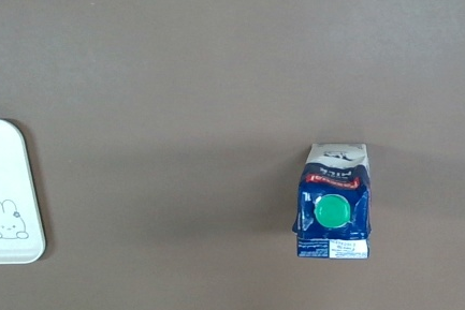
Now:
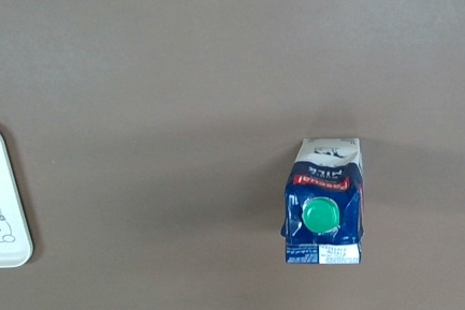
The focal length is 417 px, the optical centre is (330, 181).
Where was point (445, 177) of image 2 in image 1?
[447, 183]
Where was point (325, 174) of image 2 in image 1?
[336, 174]
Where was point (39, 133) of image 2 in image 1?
[57, 133]
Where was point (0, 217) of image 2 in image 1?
[15, 214]
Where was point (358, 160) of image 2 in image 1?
[365, 163]
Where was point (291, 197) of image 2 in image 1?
[304, 194]
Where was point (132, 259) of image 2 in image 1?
[142, 257]
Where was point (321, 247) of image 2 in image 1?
[332, 242]
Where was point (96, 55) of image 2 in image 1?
[117, 59]
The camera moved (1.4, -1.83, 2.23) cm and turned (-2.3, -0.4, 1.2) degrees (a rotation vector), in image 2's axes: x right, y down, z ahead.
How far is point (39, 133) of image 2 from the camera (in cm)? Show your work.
Match in image 1: (57, 133)
Lens distortion: too large to triangulate
Depth ≈ 56.8 cm
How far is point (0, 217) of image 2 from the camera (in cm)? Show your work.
Match in image 1: (15, 214)
Lens distortion: too large to triangulate
Depth ≈ 60.0 cm
